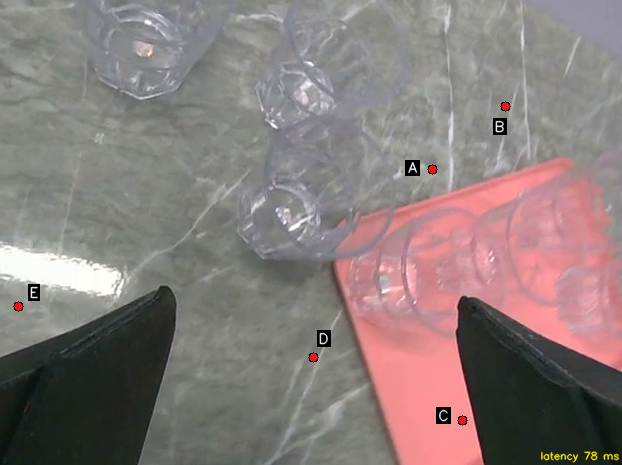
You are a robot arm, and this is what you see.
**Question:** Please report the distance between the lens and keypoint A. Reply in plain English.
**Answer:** Its depth is about 42.8 cm.

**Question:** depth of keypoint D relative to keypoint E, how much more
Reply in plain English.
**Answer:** Roughly 6.7 cm.

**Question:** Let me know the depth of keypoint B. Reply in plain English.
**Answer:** The depth is 48.0 cm.

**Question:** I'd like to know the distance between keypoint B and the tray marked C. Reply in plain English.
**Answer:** About 29.9 cm apart.

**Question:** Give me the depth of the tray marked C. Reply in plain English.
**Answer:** 39.3 cm, roughly.

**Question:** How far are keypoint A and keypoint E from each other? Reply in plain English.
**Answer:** Close to 32.2 cm.

